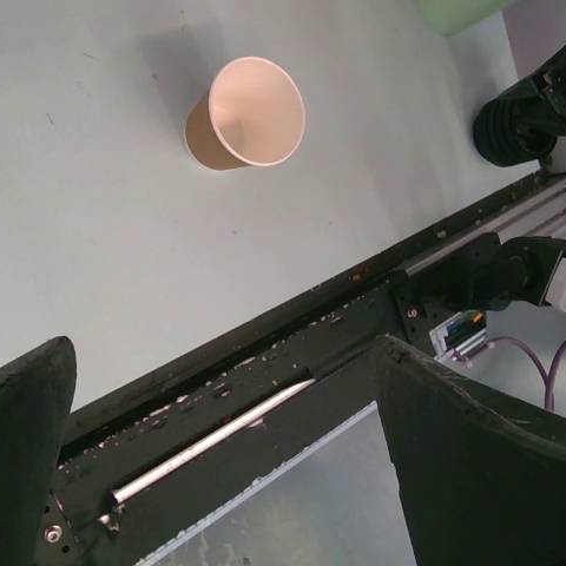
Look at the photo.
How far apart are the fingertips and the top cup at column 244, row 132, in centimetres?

38.5

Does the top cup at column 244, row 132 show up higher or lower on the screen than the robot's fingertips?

higher

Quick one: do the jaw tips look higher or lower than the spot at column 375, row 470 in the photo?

higher

